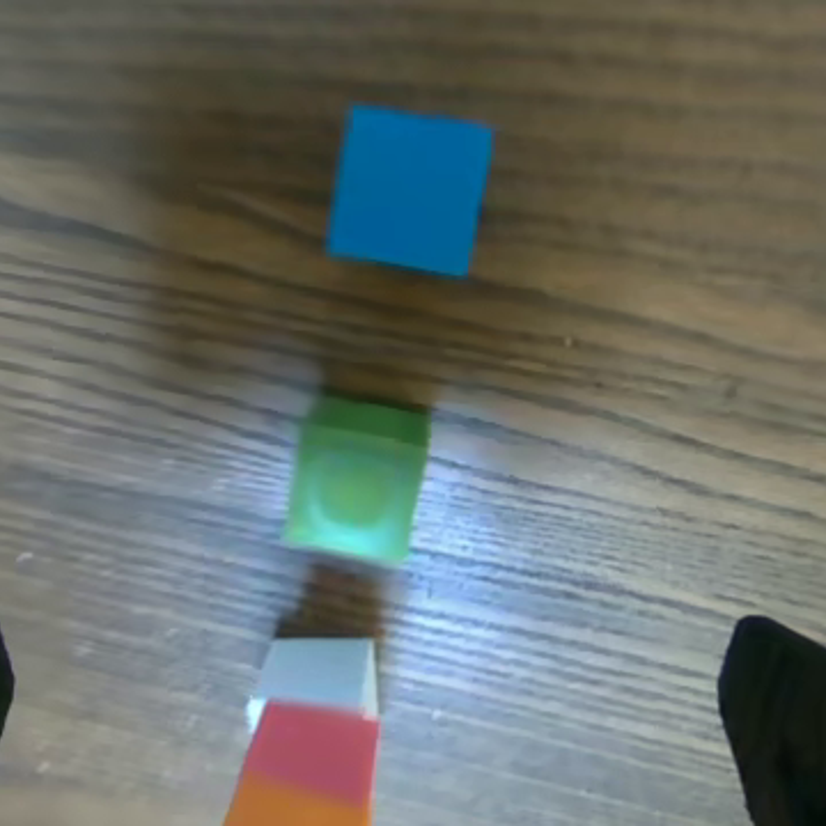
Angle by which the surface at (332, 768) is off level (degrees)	87
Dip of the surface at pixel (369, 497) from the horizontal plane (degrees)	1
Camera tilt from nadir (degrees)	14
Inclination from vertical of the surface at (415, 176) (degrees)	89
